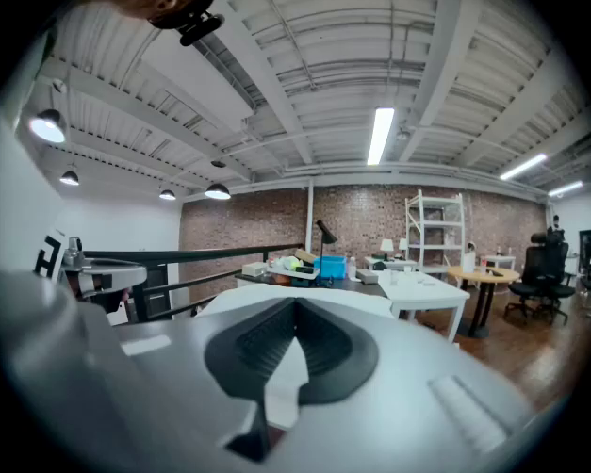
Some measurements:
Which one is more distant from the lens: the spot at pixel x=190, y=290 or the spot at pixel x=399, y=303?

the spot at pixel x=190, y=290

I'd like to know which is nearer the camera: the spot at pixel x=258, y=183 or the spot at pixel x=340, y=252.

the spot at pixel x=340, y=252

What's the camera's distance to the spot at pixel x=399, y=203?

8.6 feet

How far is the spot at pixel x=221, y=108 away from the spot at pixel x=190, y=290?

20.2 feet

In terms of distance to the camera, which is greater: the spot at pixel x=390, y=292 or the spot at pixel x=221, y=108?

the spot at pixel x=221, y=108

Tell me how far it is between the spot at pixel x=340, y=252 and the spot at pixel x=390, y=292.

7.3 feet

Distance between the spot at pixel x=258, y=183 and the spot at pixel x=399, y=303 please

12.5 feet

